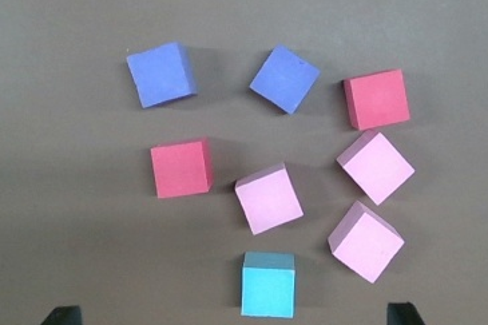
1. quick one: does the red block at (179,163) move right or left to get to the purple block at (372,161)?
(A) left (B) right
(B)
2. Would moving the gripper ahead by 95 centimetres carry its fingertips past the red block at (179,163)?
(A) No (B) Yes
(B)
